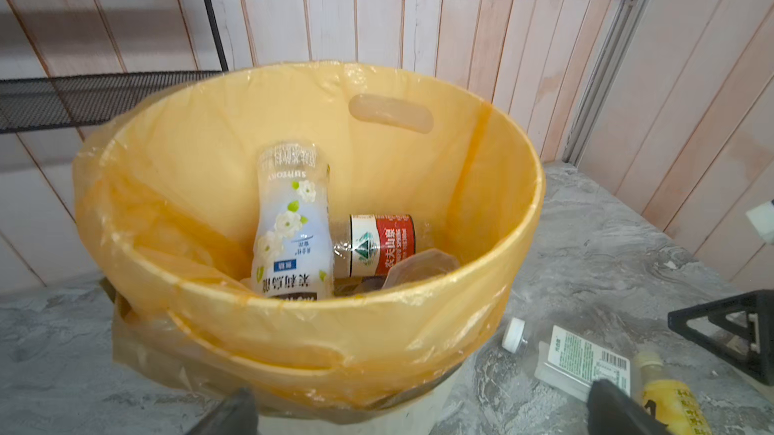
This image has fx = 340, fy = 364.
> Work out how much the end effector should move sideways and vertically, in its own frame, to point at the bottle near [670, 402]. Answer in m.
Right: 0.270 m / down: 0.248 m.
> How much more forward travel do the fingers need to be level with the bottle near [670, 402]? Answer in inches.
~6.7 in.
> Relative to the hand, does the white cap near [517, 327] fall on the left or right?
Right.
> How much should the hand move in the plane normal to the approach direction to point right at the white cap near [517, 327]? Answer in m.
Right: 0.125 m / down: 0.230 m.
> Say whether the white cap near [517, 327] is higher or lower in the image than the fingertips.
Higher.
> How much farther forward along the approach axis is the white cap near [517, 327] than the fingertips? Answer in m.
~0.256 m.
